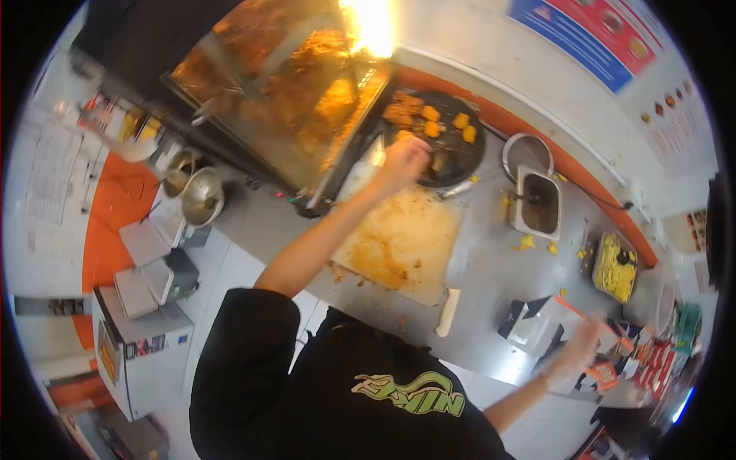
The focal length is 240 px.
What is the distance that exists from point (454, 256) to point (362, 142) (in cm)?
39.3

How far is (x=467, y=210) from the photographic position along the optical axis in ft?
1.920

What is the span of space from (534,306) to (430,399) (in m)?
0.415

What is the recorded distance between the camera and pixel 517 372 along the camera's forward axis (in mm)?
525

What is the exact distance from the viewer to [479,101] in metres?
0.543

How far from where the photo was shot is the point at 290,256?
36.2 centimetres

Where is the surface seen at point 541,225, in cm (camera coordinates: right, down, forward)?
(50.8, -1.8, 53.2)

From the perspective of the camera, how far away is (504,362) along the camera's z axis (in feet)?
1.720

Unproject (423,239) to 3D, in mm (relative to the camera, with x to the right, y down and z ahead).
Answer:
(152, 20, 585)

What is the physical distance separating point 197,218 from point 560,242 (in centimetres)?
116.3

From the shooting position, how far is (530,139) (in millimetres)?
534

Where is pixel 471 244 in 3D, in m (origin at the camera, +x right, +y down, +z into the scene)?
(0.282, 0.034, 0.571)

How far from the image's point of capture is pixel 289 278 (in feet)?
1.174

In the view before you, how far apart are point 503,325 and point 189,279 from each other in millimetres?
1901

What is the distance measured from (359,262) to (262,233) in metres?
0.326

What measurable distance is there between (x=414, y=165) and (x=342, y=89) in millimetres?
269

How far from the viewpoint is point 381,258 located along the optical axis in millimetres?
594

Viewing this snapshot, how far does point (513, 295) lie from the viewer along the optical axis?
55.3 cm
